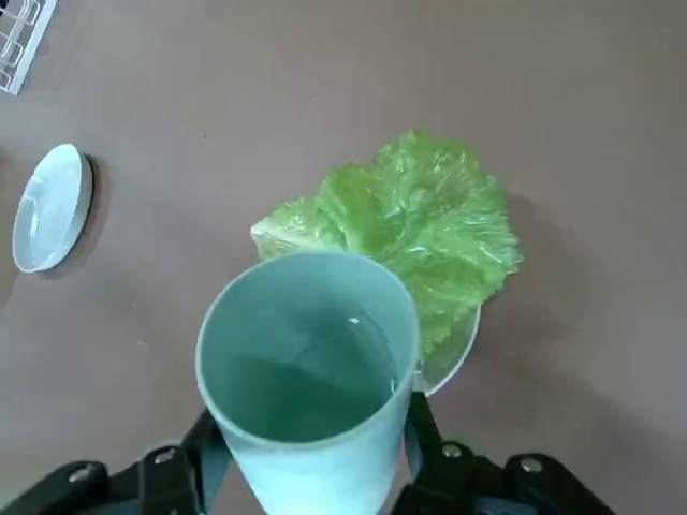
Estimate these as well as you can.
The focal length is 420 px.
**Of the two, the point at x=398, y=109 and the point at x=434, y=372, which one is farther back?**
the point at x=398, y=109

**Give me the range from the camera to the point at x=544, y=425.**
22.3 centimeters

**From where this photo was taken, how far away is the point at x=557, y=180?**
24.7 centimeters

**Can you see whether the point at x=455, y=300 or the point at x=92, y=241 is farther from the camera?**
the point at x=92, y=241

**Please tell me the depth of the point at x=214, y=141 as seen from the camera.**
43.1 centimeters

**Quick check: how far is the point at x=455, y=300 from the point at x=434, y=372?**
3.8 centimeters

